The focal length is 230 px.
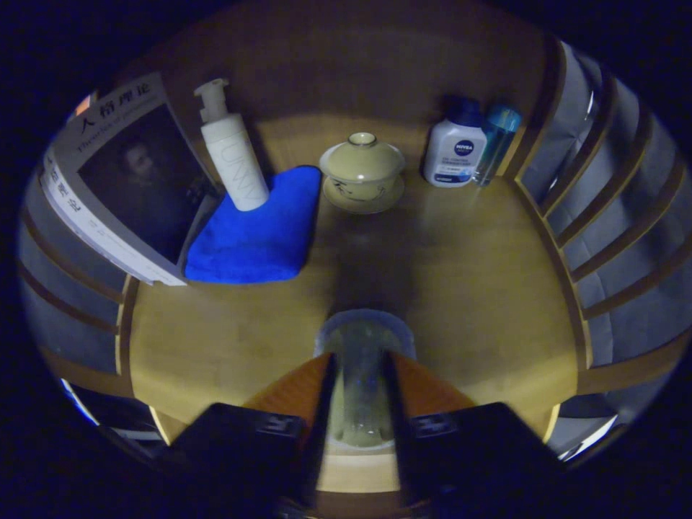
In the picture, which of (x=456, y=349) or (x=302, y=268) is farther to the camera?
(x=302, y=268)

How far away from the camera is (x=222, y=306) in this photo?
0.195 m

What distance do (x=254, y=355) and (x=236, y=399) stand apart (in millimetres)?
55

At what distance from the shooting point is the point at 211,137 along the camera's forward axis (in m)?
0.153

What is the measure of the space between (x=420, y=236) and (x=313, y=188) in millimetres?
129

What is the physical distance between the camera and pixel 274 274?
0.200m

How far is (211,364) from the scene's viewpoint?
16.6 cm

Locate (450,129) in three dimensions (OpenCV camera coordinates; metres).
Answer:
(0.093, -0.140, 0.166)

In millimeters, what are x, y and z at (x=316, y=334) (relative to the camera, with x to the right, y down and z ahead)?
(-24, 68, 176)

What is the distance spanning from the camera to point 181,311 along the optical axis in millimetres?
196

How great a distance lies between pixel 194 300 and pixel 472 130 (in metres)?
0.335

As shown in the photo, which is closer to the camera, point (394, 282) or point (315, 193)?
point (394, 282)

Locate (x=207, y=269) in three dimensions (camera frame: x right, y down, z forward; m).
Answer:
(-0.137, 0.011, 0.199)

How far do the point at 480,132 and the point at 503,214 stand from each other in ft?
0.375

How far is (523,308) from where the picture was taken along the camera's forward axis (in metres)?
0.162

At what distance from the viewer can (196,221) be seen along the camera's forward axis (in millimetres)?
229

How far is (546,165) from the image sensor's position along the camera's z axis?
164 mm

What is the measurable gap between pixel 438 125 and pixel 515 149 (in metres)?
0.128

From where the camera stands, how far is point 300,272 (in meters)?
0.206

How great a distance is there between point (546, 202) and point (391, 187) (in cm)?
18.5

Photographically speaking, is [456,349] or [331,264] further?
[331,264]
